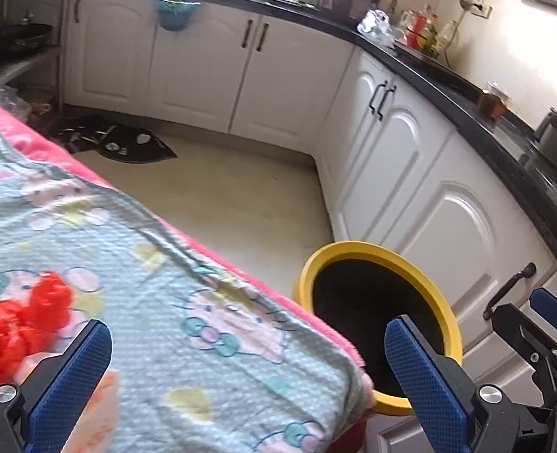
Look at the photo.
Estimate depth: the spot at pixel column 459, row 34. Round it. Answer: 4 ft.
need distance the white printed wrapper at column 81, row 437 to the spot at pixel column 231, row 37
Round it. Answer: 5 ft.
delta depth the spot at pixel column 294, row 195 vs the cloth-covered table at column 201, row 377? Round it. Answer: 4 ft.
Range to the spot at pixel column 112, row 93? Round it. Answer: 4 ft.
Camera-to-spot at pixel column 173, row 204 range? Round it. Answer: 4 ft.
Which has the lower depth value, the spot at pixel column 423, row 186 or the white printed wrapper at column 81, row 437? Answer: The white printed wrapper at column 81, row 437.
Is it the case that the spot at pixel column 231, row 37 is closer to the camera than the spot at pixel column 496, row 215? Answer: No.
